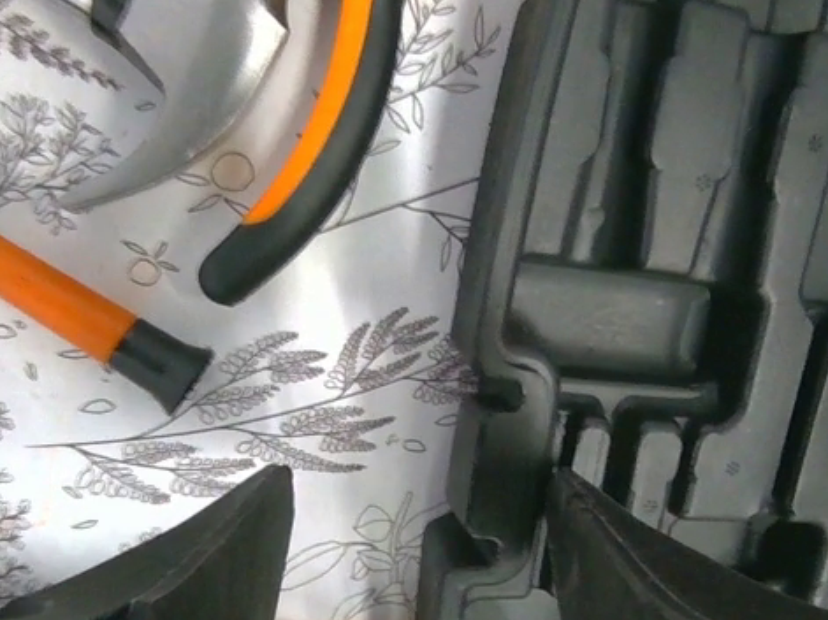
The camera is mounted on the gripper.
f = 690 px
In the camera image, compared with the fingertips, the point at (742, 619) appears lower.
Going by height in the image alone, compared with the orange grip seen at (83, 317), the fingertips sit lower.
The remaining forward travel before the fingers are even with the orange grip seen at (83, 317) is 1.3 cm.
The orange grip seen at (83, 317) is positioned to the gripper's left.
